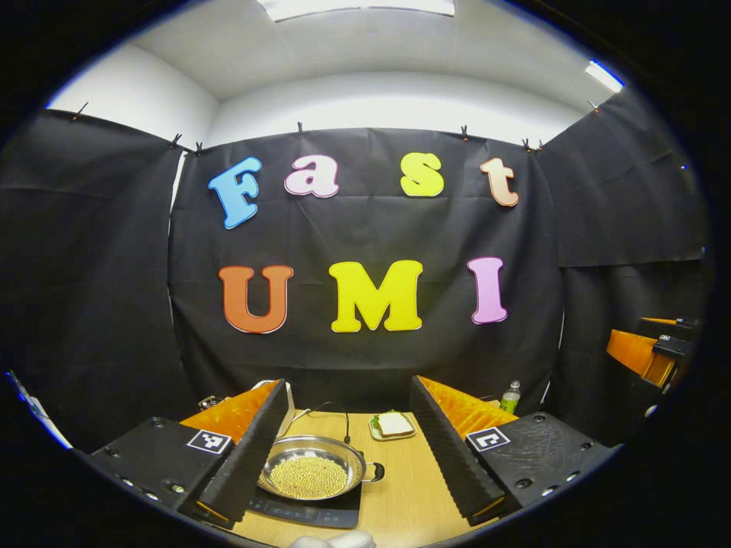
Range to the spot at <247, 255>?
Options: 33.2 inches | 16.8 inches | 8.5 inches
33.2 inches
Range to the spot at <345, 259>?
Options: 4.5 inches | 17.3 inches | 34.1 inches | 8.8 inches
34.1 inches
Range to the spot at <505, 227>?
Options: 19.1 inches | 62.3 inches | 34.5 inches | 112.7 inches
34.5 inches
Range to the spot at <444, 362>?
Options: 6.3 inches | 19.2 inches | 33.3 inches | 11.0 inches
33.3 inches
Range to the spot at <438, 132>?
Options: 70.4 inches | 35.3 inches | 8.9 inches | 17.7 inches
35.3 inches
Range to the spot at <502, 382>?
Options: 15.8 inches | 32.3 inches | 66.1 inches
32.3 inches
